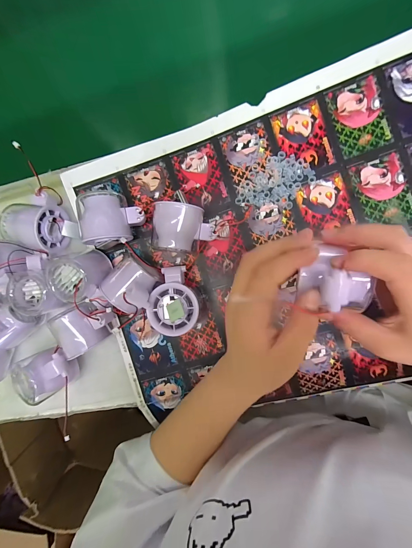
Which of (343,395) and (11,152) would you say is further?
(11,152)

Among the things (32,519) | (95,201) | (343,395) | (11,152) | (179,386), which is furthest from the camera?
(11,152)

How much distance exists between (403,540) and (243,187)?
332mm

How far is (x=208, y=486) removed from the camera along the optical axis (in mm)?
220

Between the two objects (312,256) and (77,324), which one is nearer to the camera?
(312,256)

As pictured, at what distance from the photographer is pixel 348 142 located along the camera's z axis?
287mm

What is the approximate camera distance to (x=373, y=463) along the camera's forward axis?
20.1 centimetres

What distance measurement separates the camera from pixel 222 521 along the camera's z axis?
18.8cm

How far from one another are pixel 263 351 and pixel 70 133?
1.39 metres

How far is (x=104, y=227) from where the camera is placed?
0.29 metres

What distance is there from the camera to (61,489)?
627mm

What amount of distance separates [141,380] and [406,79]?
1.611 ft

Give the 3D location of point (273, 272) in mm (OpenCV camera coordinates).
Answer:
(48, -1, 172)

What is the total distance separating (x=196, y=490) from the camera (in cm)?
22.3

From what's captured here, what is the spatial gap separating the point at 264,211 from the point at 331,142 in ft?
0.37

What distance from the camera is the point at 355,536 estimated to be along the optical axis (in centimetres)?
16.0

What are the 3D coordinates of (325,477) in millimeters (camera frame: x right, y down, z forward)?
(98, 167, 195)

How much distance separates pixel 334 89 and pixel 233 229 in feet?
0.66

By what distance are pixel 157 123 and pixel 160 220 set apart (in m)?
1.47

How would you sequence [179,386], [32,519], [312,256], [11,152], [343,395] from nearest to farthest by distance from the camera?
[312,256] < [179,386] < [343,395] < [32,519] < [11,152]

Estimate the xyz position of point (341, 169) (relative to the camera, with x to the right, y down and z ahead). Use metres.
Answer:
(0.164, -0.127, 0.289)

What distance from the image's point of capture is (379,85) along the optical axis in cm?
27.6
